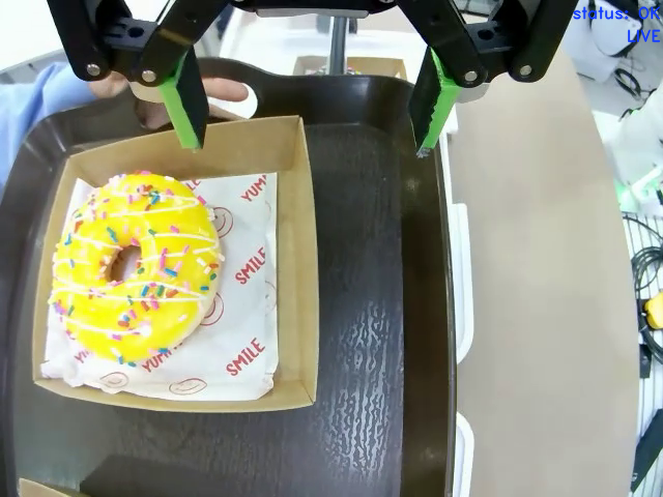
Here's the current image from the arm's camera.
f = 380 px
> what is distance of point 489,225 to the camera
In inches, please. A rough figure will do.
16 in
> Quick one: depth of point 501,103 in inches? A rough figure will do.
19 in
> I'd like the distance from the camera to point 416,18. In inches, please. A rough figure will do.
3 in
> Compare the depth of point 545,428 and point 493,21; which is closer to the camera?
point 493,21
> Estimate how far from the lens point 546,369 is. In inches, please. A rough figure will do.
14 in
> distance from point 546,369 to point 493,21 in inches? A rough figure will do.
15 in
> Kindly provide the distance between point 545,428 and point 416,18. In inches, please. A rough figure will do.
17 in
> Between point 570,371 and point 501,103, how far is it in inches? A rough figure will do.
15 in
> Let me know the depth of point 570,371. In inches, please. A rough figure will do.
14 in
